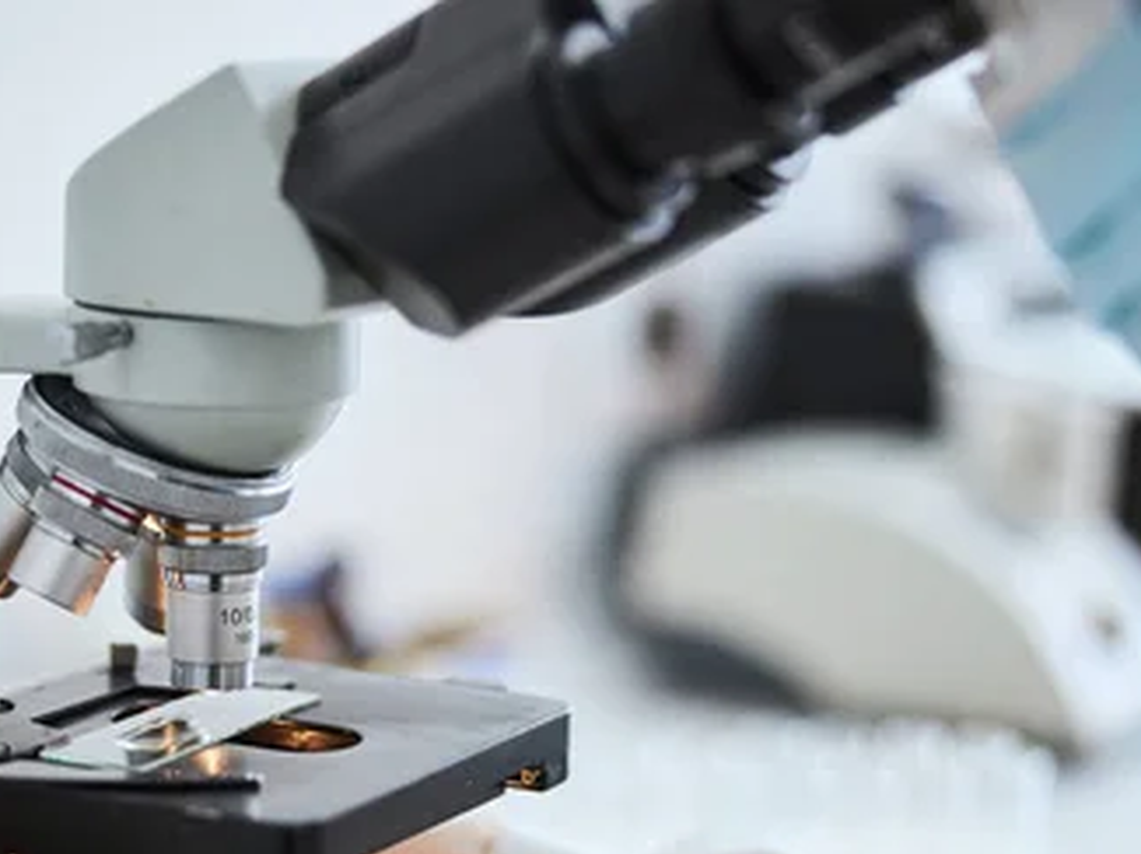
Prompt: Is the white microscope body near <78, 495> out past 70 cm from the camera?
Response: Yes

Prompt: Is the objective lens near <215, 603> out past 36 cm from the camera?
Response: Yes

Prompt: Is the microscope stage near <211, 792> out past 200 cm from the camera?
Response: No

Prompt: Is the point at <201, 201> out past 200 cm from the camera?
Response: No

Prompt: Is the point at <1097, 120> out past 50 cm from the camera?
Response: Yes

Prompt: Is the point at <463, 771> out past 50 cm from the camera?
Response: Yes

